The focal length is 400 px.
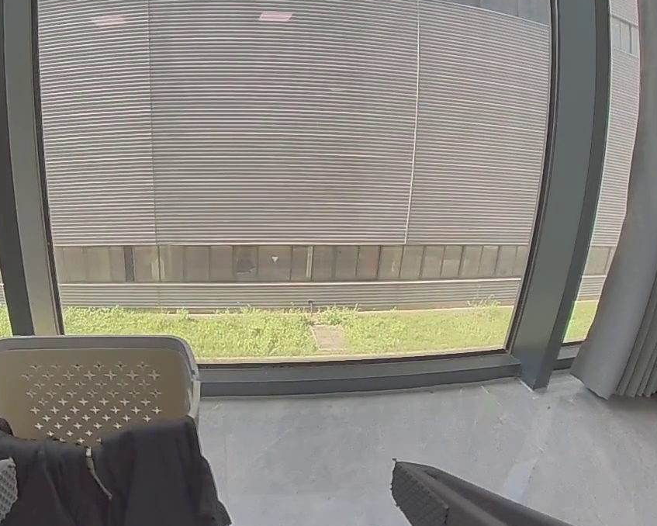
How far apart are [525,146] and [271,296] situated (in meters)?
0.838

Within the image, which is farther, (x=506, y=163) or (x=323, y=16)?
(x=506, y=163)

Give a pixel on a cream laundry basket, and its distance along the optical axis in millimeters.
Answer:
(70,385), 597 millimeters

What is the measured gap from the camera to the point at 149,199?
2.908 feet

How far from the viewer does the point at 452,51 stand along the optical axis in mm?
998

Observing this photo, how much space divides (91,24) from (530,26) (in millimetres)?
1148

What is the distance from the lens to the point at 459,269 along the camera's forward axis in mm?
1205

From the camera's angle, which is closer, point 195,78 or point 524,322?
point 195,78

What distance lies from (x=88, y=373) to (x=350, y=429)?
0.644m

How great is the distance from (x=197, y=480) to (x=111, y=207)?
0.690m

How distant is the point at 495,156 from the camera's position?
112.7 centimetres

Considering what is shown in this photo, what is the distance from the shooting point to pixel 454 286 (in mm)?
1219

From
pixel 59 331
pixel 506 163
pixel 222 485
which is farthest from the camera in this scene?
pixel 506 163

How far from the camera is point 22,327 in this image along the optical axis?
75.5cm

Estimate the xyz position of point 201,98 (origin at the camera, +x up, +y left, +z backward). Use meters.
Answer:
(0.381, 0.273, -0.854)

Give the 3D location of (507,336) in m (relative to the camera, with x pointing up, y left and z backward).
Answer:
(-0.234, -0.599, -1.349)

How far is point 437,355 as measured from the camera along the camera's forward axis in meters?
1.282

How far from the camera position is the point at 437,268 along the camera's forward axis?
3.876 ft
